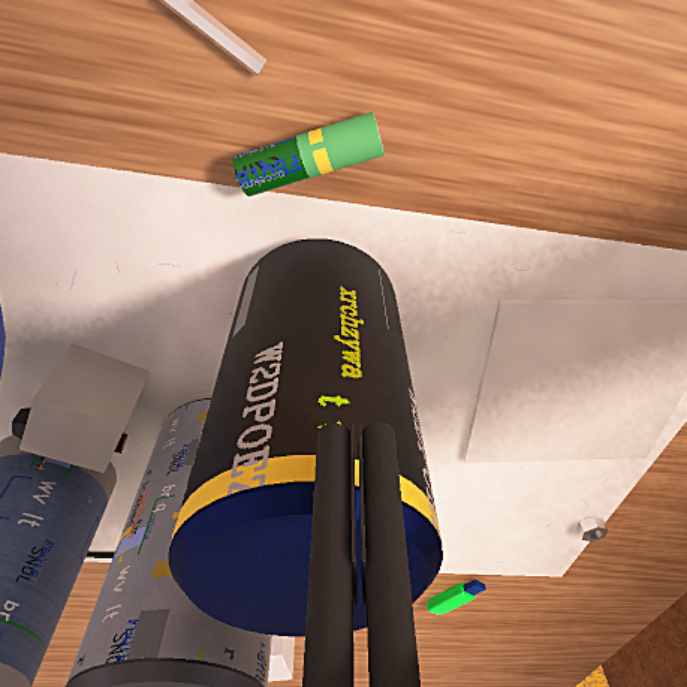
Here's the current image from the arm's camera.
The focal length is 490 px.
(1) how far left or right do the fingers have to go to be in line with the cube at (83, 409)
I need it in mm. Just the number. Use signs: + is left.
Solution: 110
(2) remaining fingertip advance to the tile at (587, 376) (mm)? Just the number.
Solution: 113
(3) What lateral correction lines the TCP up with the battery at (309, 154) (mm)? Just the number. Count left as positive.
Solution: 14
